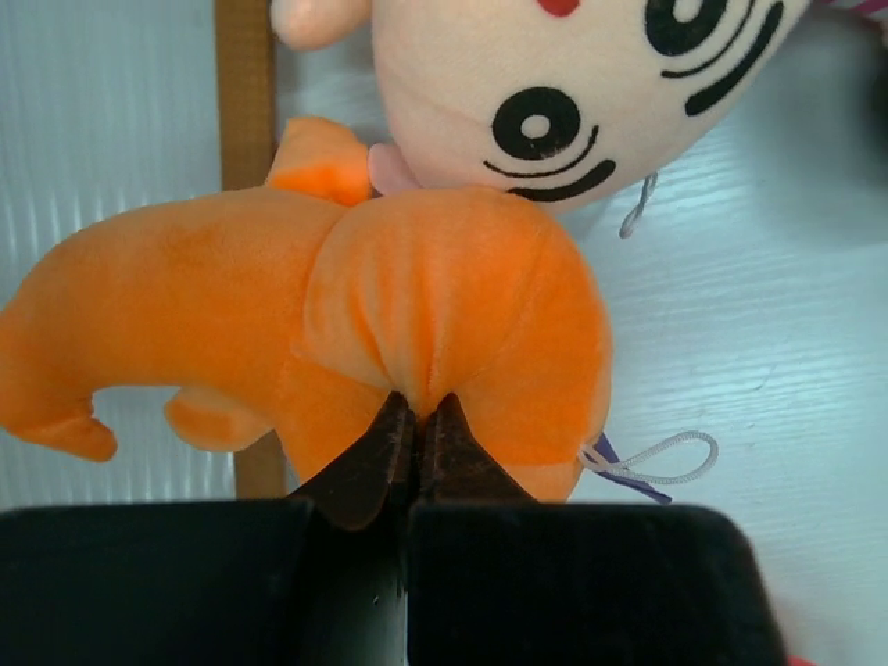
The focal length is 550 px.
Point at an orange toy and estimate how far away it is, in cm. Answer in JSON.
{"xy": [294, 299], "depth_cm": 13.9}
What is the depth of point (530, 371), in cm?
14.3
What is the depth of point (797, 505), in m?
0.235
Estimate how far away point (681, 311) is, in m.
0.222
